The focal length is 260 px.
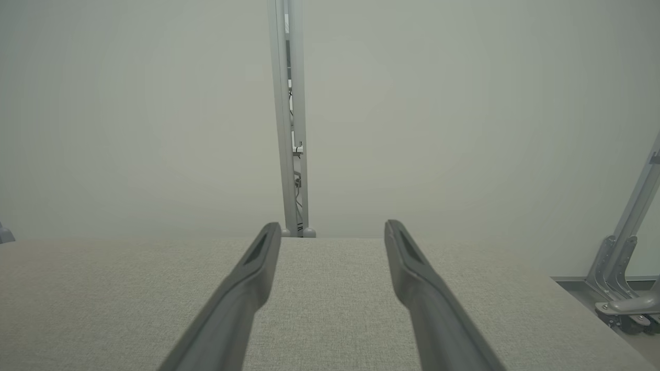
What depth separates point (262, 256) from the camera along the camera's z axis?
0.083 meters

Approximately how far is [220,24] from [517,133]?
0.779m

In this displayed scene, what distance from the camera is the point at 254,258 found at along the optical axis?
84 mm

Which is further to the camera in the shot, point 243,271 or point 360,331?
point 360,331

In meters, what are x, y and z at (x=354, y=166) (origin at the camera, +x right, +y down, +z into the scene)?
(0.068, -0.050, 0.716)

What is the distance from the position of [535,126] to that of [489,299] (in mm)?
572

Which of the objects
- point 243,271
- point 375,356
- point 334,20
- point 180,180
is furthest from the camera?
point 180,180

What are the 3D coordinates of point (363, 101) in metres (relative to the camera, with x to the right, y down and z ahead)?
(0.083, -0.211, 0.666)

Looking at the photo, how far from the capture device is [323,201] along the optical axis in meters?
0.751

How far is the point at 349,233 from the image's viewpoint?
0.781 m

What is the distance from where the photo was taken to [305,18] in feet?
2.015

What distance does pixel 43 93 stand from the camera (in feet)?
2.104

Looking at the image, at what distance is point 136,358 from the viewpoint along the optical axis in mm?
224

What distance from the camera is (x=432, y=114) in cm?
67.1

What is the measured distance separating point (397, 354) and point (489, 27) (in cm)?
71.5

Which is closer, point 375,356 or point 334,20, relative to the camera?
point 375,356

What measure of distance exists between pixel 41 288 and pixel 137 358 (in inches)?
8.83
